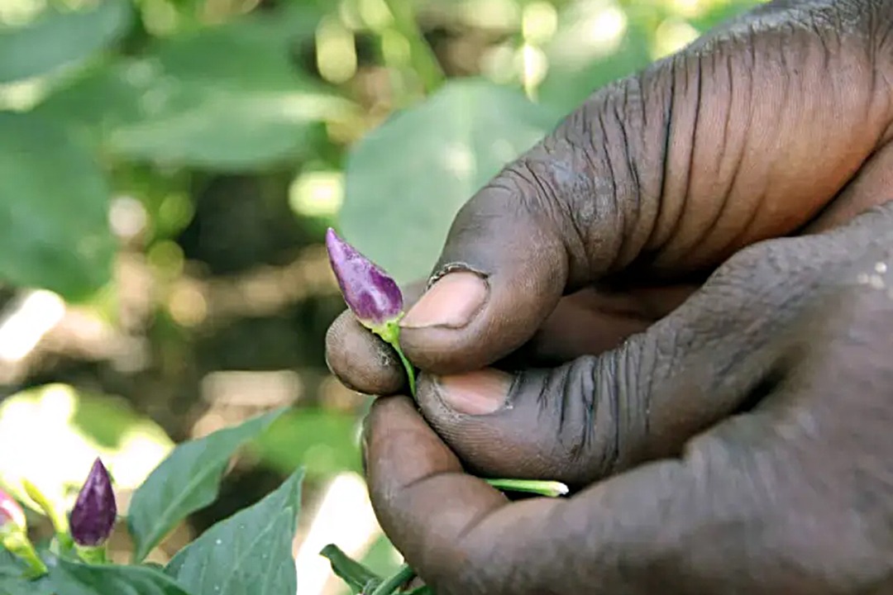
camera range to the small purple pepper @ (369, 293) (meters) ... 0.222
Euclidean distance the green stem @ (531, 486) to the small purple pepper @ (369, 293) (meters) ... 0.033
